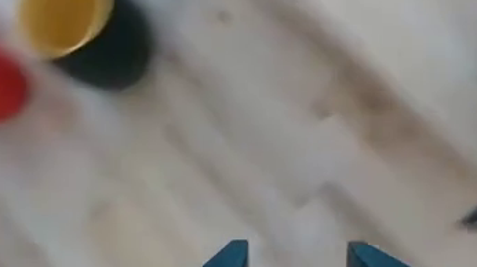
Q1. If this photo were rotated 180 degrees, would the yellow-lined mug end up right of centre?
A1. yes

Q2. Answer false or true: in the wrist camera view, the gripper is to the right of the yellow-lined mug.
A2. true

